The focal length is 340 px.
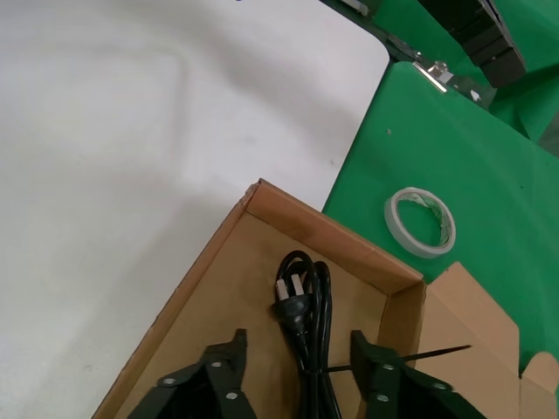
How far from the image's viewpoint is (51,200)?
0.931 ft

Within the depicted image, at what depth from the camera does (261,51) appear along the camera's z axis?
0.47 m

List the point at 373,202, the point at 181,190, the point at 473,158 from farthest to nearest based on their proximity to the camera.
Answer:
the point at 473,158
the point at 373,202
the point at 181,190

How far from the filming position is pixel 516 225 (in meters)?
0.49

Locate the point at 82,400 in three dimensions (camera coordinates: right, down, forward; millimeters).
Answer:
(-135, 129, 230)

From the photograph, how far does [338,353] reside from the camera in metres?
0.31

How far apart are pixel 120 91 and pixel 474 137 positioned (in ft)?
1.71

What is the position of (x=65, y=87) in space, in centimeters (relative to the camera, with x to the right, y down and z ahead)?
(-21.6, -12.4, 33.8)

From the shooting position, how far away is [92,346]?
24.7cm

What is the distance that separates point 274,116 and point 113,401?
0.33 m

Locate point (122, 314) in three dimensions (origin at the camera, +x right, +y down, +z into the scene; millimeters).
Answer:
(-123, 80, 263)

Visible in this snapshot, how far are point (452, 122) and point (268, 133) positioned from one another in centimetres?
33.3

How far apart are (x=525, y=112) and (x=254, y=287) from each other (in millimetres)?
1262

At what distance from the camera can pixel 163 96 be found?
376 millimetres

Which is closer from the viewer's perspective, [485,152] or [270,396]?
[270,396]

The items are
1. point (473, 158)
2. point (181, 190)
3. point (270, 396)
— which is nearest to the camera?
point (270, 396)

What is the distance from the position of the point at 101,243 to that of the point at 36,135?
121mm

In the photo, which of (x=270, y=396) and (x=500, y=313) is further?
(x=500, y=313)

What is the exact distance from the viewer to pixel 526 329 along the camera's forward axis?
40.1 cm

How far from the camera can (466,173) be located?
0.50 metres

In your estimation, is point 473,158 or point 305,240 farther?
point 473,158

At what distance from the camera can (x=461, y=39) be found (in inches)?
9.06

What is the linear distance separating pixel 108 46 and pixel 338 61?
319 mm
